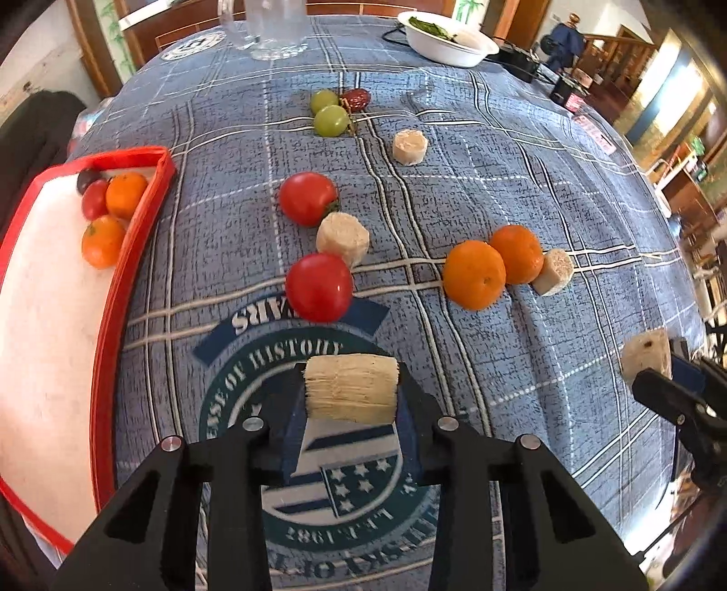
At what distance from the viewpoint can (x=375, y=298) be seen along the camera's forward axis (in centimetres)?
14.6

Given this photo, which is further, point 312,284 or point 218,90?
point 218,90

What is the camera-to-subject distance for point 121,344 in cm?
12.6

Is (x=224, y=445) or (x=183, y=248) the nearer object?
(x=224, y=445)

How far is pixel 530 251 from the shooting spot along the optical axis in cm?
13.4

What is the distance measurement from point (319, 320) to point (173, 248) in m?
0.108

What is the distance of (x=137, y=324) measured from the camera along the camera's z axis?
0.132 m

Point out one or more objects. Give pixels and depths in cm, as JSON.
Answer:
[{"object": "red date", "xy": [358, 98], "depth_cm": 19.4}, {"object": "red tray", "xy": [136, 255], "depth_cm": 13.2}]

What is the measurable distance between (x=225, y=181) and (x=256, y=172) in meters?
0.023

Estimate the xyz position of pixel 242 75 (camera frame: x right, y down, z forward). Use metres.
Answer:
(-0.126, -0.262, 0.234)

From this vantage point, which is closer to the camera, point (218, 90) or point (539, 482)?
point (539, 482)

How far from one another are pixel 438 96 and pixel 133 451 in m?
0.376

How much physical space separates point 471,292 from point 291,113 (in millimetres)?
205

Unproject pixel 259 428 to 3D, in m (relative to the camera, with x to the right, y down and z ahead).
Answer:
(-0.028, 0.040, 0.077)

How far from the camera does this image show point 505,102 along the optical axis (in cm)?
23.1

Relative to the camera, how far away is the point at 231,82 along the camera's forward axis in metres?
0.227

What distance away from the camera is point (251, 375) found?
128 mm

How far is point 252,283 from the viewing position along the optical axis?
145 millimetres
